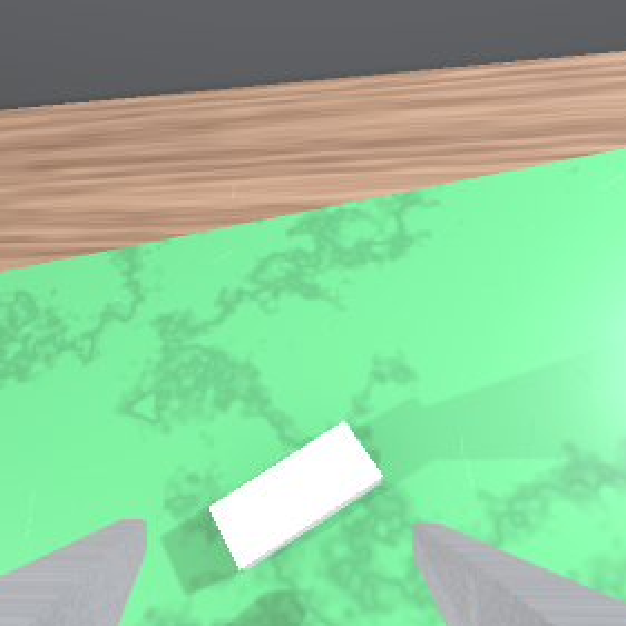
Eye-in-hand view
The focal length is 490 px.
From the hand's current position, the point at (506, 152) is to the right.
The block at (295, 495) is located 26 mm from the end effector's fingertips.
Aiming the tool tip at the point at (382, 259) without moving forward requires 47 mm right and 88 mm up.
The planar move that aligns the end effector with the point at (212, 442) is 24 mm left and 13 mm up.
Along where the gripper points, the separation between its tips and the point at (382, 259) is 79 mm.
Counting only the direction the gripper points, the point at (506, 152) is ahead of the jaw tips by 92 mm.
